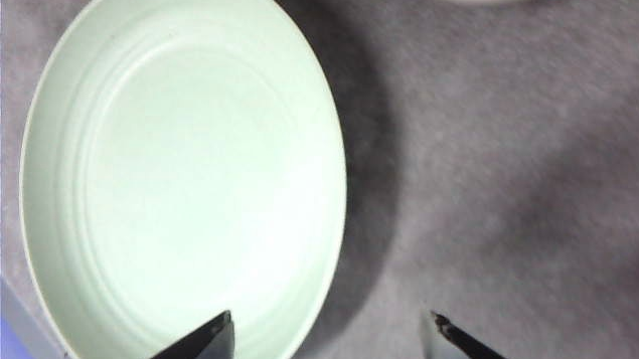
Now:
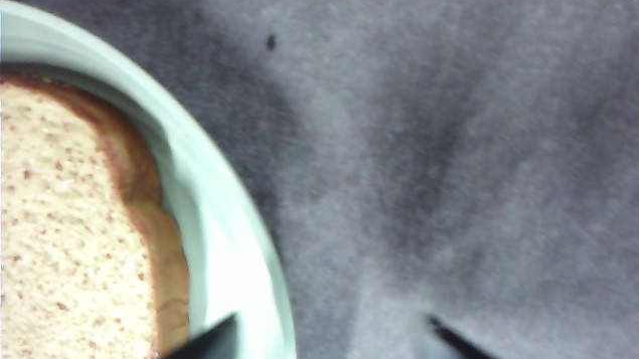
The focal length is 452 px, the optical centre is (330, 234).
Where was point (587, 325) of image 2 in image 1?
out of view
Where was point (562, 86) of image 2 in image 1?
out of view
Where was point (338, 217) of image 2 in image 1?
out of view
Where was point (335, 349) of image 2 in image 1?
out of view
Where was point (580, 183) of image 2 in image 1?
out of view
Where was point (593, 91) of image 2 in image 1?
out of view
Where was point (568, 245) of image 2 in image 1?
out of view
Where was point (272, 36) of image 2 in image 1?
out of view
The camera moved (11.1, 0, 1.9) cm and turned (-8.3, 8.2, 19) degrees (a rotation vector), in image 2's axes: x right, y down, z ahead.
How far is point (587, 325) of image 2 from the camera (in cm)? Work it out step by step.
Same point in image 1: out of view, so can't triangulate
Estimated depth ≈ 13.2 cm
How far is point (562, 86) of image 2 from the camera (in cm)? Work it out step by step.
Same point in image 1: out of view, so can't triangulate
Estimated depth ≈ 11.7 cm
